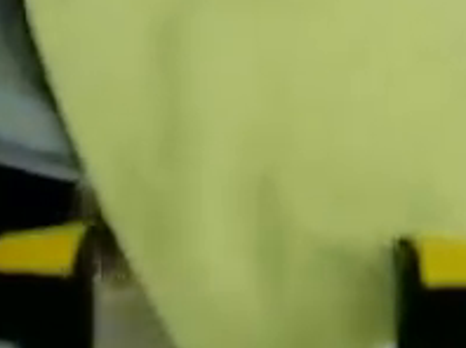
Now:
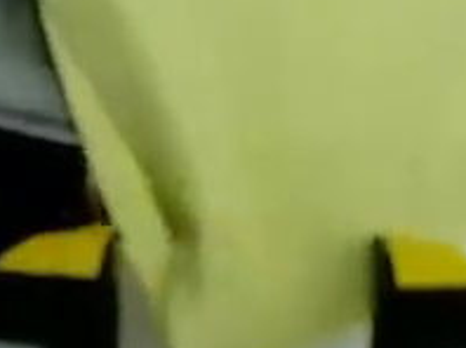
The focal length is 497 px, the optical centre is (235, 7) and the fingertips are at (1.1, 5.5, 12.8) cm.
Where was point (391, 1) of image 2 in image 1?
[401, 33]
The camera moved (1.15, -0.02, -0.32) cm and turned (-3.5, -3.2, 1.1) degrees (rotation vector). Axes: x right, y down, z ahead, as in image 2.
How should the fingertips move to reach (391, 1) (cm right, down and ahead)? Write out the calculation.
Match in image 1: (401, 33)
Lens distortion: small
Without the rotation = (401, 33) rotated by (3.5, 3.2, -1.1) degrees = (432, -1)
Shift in x = 432 - 391 = 41 px
Pixels from centre = 432 - 235 = 197 px
Depth = (focal length · move right - pixels from centre · move ahead) / shift = (497 · 1.15 - 197 · (-0.32)) / 41 = (571.55 - (-63.04)) / 41 = 634.59 / 41 = 15.5 cm
Right of the camera ≈ 5.1 cm
Down from the camera ≈ -0.2 cm
Offset = (right, down, depth) - fingertips = (5.1, -0.2, 15.5) - (1.1, 5.5, 12.8) = (4.0, -5.7, 2.7) cm
Between the fingers? no
